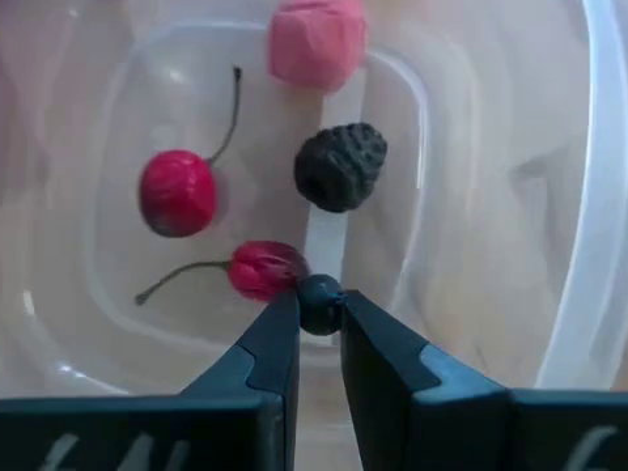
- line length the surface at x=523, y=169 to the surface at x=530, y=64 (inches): 1.4
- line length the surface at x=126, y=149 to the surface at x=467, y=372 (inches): 4.7
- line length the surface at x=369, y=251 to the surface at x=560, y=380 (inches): 2.4
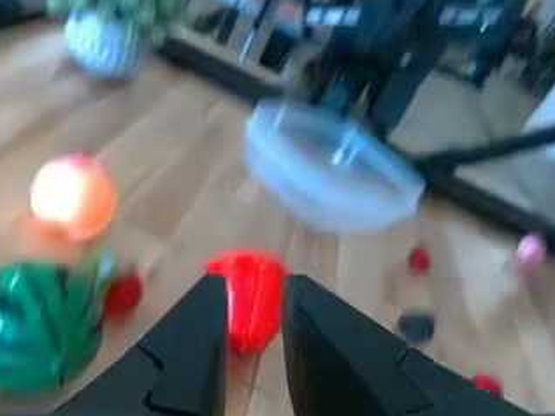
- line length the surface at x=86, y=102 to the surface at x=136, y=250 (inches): 8.5
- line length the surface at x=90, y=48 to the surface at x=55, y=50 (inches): 2.6
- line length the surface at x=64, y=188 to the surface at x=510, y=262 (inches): 20.8
